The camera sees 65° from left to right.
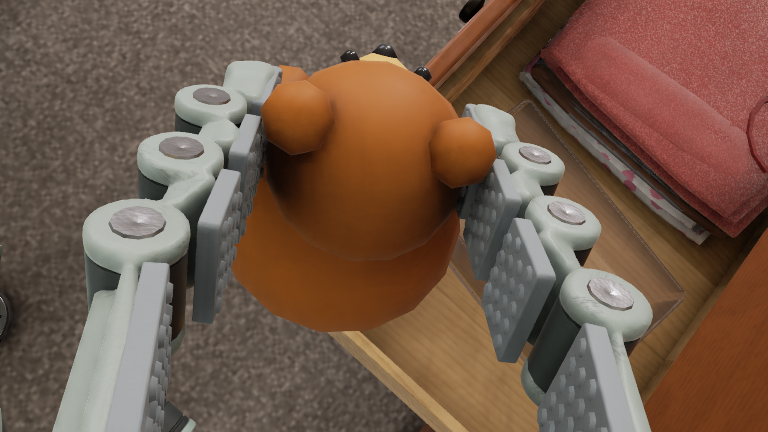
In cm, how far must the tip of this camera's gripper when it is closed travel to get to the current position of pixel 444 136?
2.7

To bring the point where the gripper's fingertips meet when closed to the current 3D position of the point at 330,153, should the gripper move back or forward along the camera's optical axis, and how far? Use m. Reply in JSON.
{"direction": "back", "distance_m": 0.021}

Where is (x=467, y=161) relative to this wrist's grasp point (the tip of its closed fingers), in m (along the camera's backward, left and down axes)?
(0.023, -0.021, 0.003)

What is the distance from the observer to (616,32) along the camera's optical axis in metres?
0.636

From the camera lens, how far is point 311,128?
12.3 centimetres

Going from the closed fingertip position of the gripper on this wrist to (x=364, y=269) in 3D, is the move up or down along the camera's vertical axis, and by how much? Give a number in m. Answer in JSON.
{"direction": "down", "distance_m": 0.029}

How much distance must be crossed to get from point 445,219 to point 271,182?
4.3 cm

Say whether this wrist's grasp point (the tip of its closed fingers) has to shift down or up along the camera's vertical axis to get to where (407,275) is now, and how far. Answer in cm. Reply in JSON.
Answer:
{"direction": "down", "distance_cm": 3.2}

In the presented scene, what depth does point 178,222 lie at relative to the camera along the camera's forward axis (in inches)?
3.64

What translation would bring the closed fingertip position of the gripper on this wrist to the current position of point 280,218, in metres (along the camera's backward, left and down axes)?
(-0.014, 0.024, 0.015)

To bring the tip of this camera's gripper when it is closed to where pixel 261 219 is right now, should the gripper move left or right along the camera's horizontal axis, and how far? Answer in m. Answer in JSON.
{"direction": "left", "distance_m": 0.030}

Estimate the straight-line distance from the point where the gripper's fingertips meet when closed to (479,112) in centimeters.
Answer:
3.1

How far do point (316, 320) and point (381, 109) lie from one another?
0.084 meters

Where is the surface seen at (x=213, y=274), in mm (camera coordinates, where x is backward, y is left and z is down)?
(-101, 28, 10)

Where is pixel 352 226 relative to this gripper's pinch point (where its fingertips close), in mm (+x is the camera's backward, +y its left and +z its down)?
(16, 3, 17)

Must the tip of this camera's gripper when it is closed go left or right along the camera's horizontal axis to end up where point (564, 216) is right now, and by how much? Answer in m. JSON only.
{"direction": "right", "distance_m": 0.039}

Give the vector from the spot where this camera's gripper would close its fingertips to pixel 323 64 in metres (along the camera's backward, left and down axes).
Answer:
(-0.848, 0.095, -0.233)

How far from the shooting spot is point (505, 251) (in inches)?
4.69

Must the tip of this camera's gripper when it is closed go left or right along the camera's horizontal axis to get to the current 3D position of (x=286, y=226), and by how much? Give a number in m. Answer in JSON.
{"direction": "left", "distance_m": 0.022}
